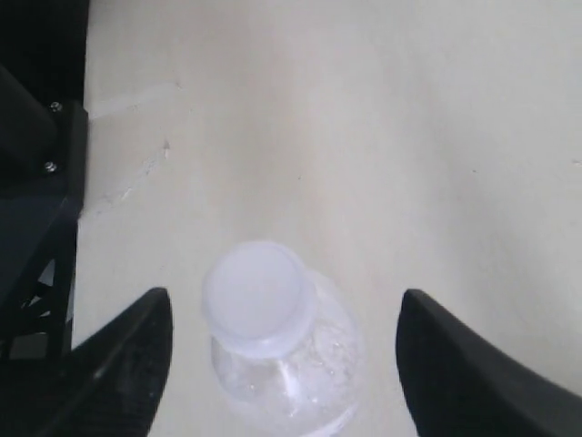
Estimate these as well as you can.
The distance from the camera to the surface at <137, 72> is 48.7cm.
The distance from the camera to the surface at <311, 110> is 42.0cm.
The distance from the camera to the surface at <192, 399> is 31.1cm.
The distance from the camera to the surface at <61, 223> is 38.7cm.
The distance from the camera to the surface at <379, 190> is 36.6cm.
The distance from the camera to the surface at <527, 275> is 31.5cm.
